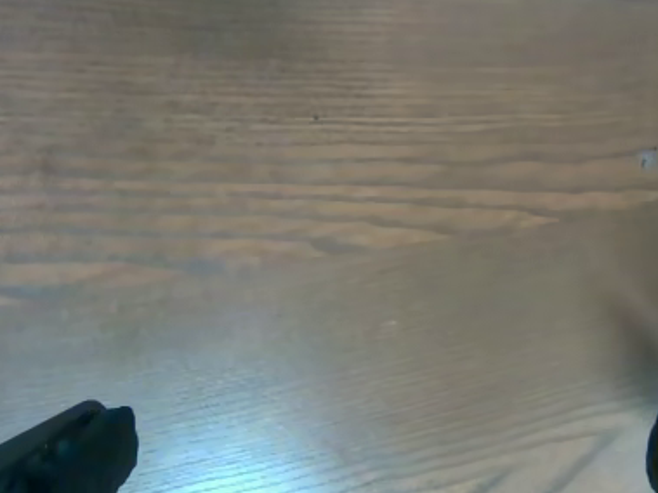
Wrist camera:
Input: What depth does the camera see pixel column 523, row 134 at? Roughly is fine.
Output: approx. 44 cm
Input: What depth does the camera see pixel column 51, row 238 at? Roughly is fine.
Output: approx. 34 cm
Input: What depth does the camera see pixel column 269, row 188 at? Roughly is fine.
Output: approx. 37 cm
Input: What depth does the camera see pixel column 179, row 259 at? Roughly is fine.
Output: approx. 35 cm
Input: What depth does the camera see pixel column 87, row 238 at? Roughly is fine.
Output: approx. 34 cm
